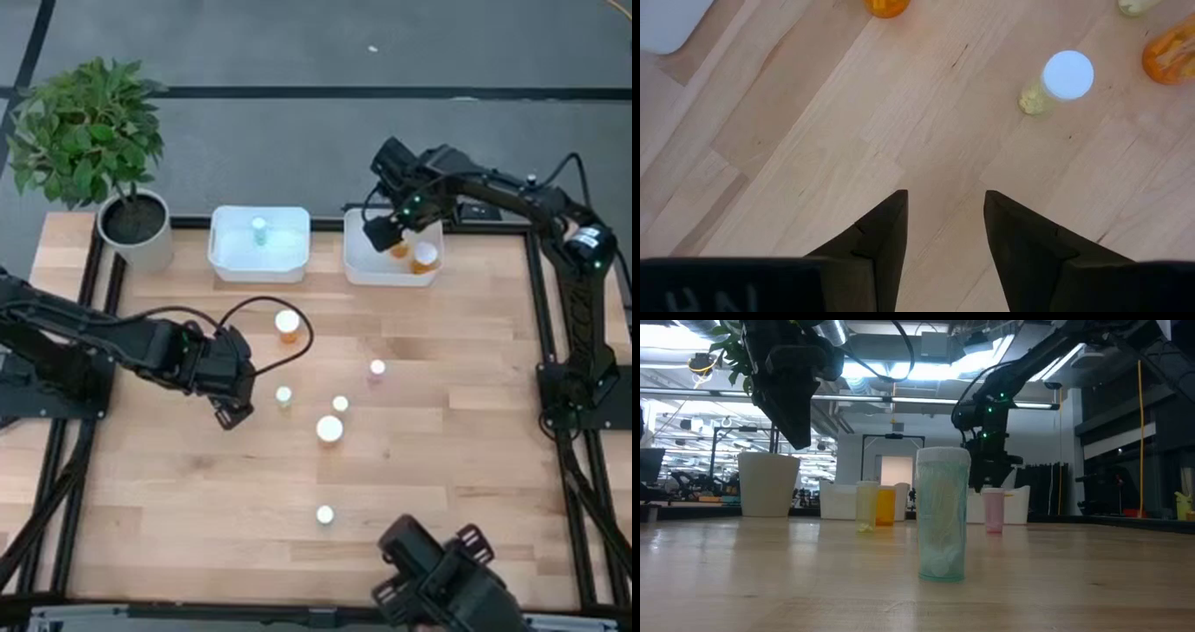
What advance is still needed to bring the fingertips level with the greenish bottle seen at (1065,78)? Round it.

Approximately 6 cm

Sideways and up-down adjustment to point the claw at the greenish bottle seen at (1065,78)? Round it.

7 cm right, 4 cm up

